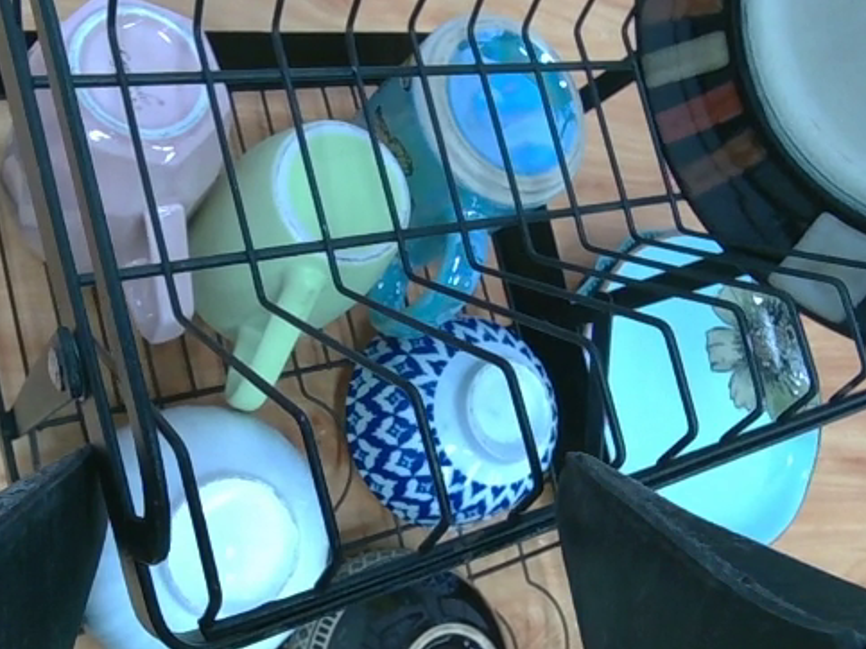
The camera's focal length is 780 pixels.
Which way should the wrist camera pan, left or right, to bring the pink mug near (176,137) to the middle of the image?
Left
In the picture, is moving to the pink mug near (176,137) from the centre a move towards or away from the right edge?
Away from
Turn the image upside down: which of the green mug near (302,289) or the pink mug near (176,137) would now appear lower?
The pink mug
